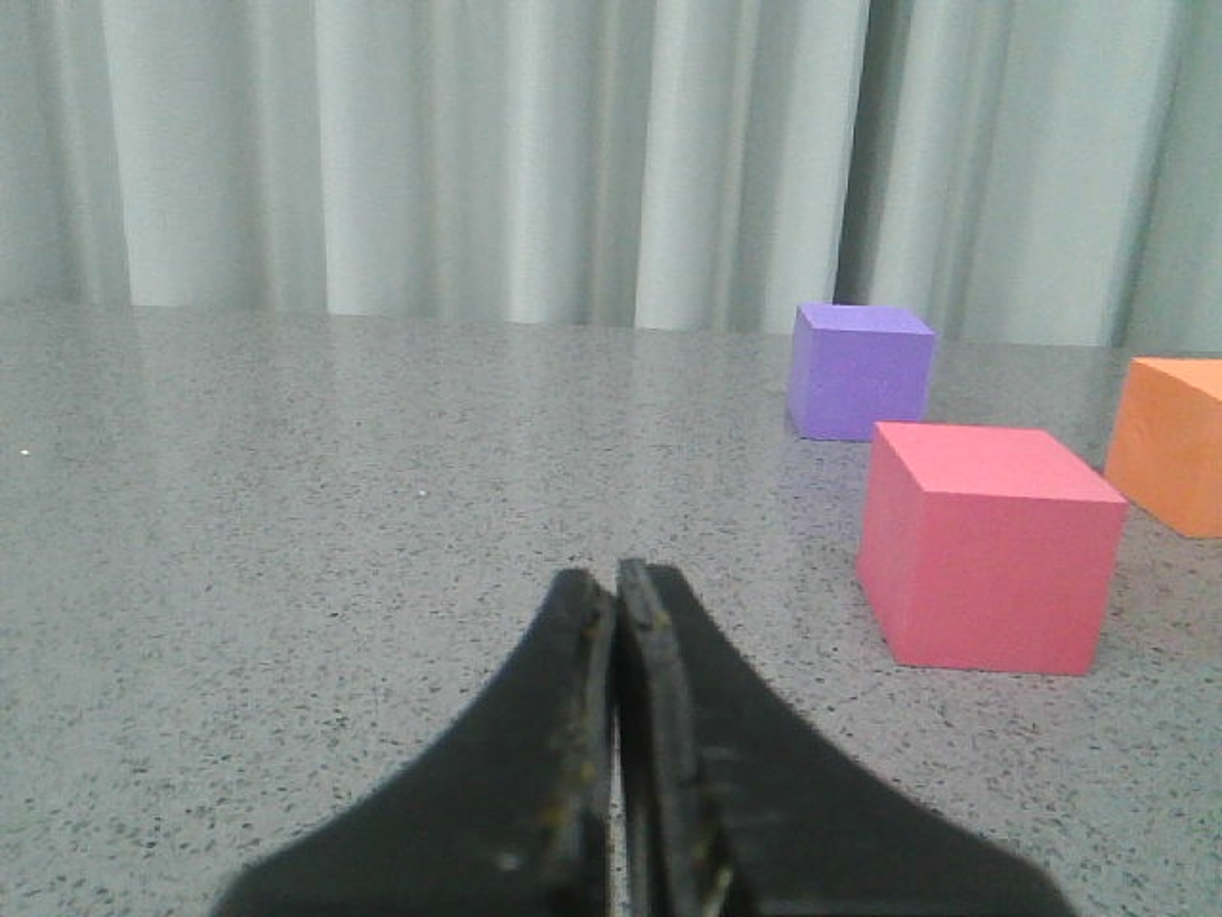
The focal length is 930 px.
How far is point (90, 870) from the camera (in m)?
0.21
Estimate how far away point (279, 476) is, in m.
0.42
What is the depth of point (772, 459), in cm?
45.8
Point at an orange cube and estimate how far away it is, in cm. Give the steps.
Location: (1165, 457)
Endpoints: (1162, 360), (1162, 520)
Size in the image = 520 - 360 = 160 px
Actual size ≈ 7.0 cm
Depth = focal length * actual size / size in the image = 930 * 7.0 / 160 = 40.7 cm
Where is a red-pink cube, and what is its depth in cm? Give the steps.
Location: (990, 530)
Endpoints: (863, 538), (1114, 559)
Size in the image = sqrt((1114 - 863)^2 + (559 - 538)^2) = 252 px
Actual size ≈ 7.9 cm
Depth = focal length * actual size / size in the image = 930 * 7.9 / 252 = 29.2 cm
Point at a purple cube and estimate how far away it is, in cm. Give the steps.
Location: (863, 358)
Endpoints: (791, 369), (929, 376)
Size in the image = sqrt((929 - 791)^2 + (376 - 369)^2) = 138 px
Actual size ≈ 7.0 cm
Depth = focal length * actual size / size in the image = 930 * 7.0 / 138 = 47.2 cm
